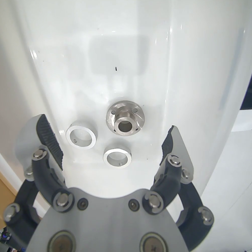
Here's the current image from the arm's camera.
Prompt: In this picture, how far from the camera is the tray at column 51, row 60?
Response: 15.3 cm

Prompt: Could a parallel gripper set to 10 cm close around the flanged hub at column 125, row 122? Yes or no?
Response: yes

Prompt: How far is the tray at column 51, row 60 away from the flanged hub at column 125, row 122?
Response: 12.6 cm

